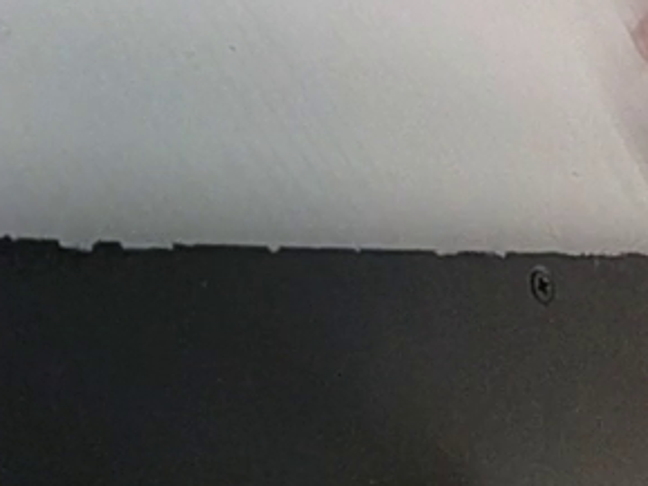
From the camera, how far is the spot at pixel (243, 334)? It's roughly 9.4 centimetres from the lens.
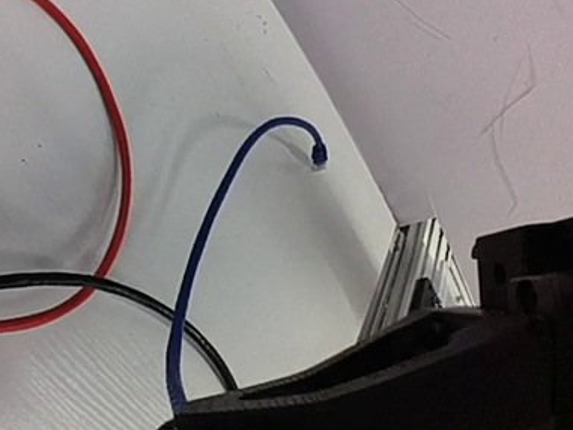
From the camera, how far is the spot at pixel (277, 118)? It's roughly 46.5 centimetres from the lens.
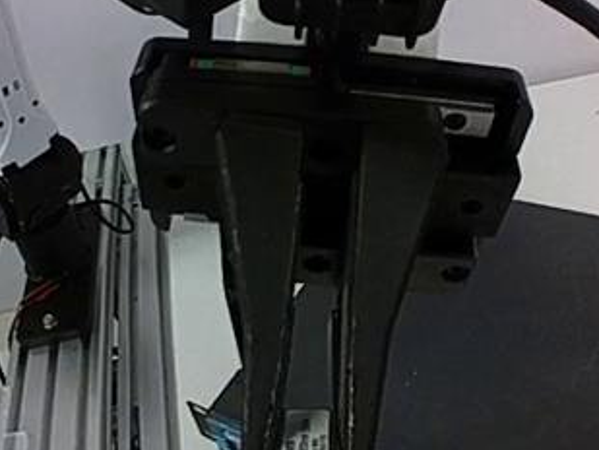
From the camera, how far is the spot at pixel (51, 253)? It's roughly 58.6 centimetres from the lens.
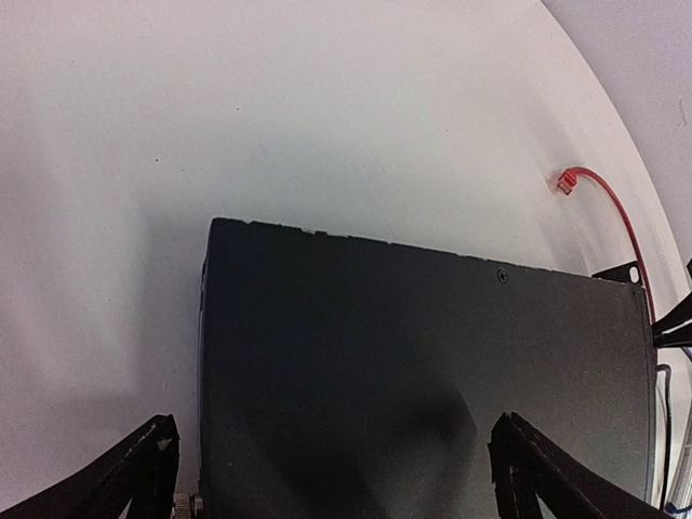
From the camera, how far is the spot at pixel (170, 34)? It's roughly 14.3 centimetres from the lens.
